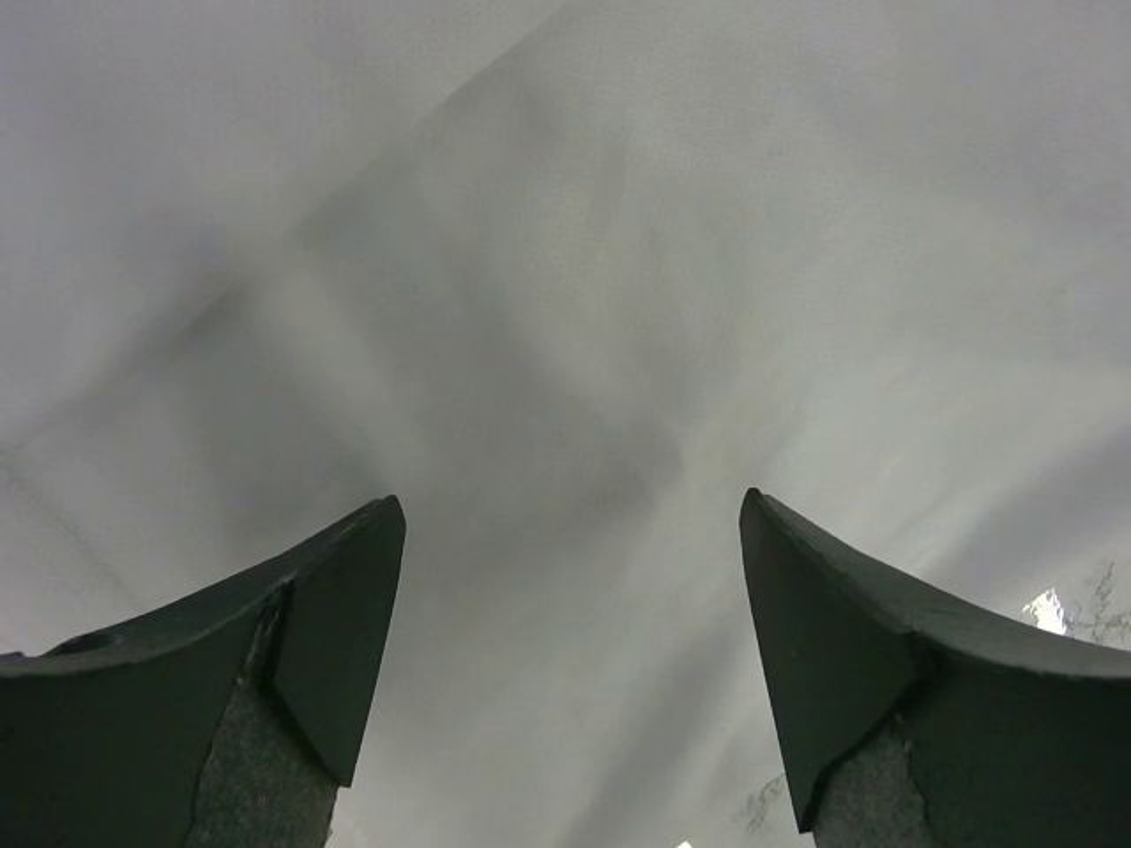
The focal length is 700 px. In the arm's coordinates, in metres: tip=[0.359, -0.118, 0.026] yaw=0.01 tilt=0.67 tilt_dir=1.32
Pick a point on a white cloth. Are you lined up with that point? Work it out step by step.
White cloth: pixel (598, 265)
Where the gripper would land, going straight down: (555, 490)
Offset right in the picture: about 0.011 m
Offset up in the picture: about 0.052 m
Picture right, in the arm's axes = (cos(yaw), sin(yaw)) = (cos(0.01), sin(0.01)) = (1.000, 0.010)
Picture up, in the arm's axes = (-sin(yaw), cos(yaw)) = (-0.010, 1.000)
Move = offset right * picture right + offset up * picture up = 0.011 * (1.000, 0.010) + 0.052 * (-0.010, 1.000) = (0.010, 0.052) m
New position = tip + move = (0.359, -0.118) + (0.010, 0.052) = (0.369, -0.066) m
Distance to move = sqrt(0.010^2 + 0.052^2) = 0.053 m
Lined up (within 0.02 m)? 0.053 >= 0.02, so no
